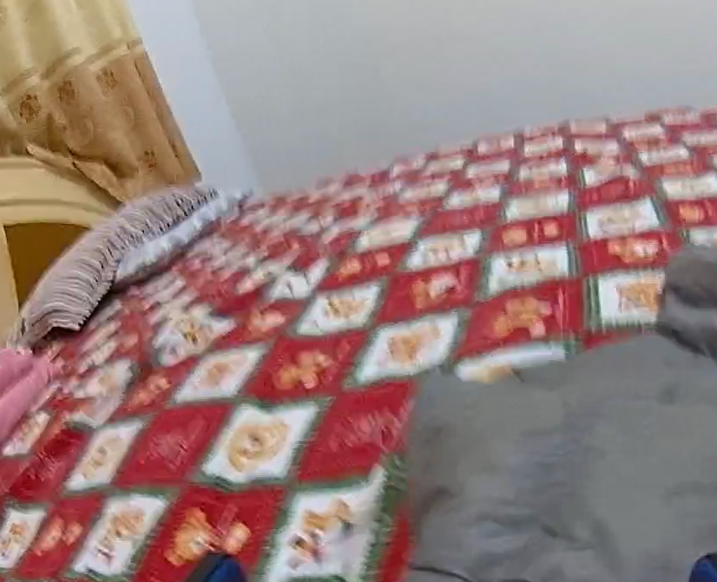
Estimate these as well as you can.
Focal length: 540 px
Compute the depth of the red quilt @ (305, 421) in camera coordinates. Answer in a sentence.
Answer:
The camera is separated from the red quilt @ (305, 421) by 0.400 meters.
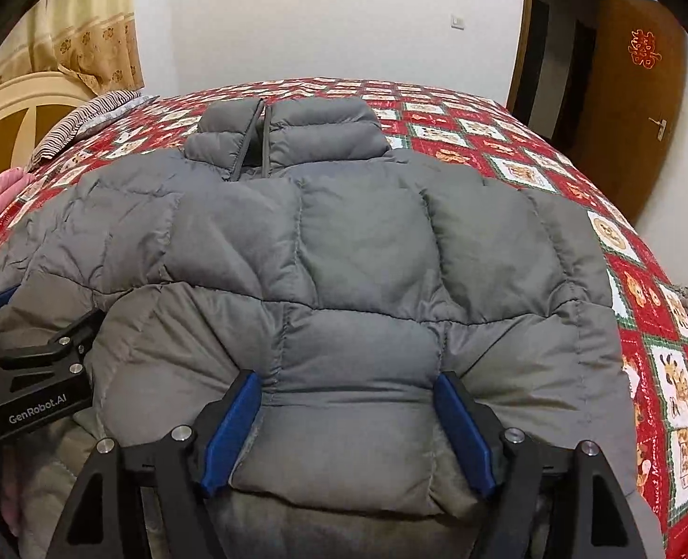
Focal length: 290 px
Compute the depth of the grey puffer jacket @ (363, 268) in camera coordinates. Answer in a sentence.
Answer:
The camera is separated from the grey puffer jacket @ (363, 268) by 0.121 meters.
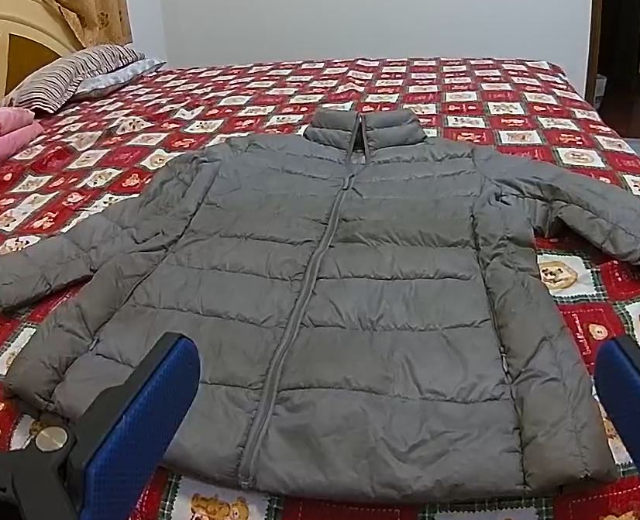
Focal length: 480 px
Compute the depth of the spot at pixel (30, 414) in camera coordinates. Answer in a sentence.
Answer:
The camera is separated from the spot at pixel (30, 414) by 0.374 meters.
